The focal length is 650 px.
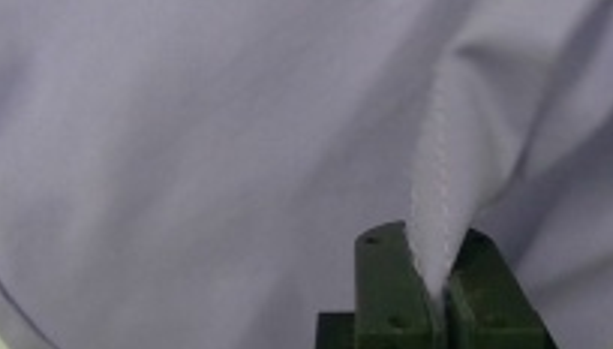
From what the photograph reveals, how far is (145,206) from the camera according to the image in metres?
0.14

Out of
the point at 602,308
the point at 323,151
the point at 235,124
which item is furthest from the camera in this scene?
the point at 235,124

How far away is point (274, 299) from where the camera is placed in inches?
4.31

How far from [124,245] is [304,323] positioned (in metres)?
0.05

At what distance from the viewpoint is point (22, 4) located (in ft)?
0.54

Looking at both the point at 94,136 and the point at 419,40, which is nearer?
the point at 419,40

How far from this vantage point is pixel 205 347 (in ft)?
0.36

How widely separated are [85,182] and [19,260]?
0.82 inches

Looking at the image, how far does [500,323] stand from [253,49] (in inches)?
3.55

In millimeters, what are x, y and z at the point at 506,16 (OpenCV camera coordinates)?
(34, -27, 111)

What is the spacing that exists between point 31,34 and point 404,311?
12.2cm

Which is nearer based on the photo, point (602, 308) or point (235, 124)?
point (602, 308)

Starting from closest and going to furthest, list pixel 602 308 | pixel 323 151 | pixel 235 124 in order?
pixel 602 308 < pixel 323 151 < pixel 235 124

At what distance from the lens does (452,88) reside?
0.348 ft

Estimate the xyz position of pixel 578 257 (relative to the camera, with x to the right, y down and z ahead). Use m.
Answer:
(0.041, 0.013, 0.096)

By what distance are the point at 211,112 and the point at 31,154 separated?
0.136 feet

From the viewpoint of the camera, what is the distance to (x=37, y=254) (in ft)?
0.46

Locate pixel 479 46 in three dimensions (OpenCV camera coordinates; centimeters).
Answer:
(2.8, -2.1, 10.7)

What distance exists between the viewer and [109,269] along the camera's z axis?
0.442 feet

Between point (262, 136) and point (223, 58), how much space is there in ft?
0.07

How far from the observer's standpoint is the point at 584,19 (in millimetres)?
109

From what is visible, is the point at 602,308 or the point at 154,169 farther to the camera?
the point at 154,169

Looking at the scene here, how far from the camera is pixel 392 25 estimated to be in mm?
130
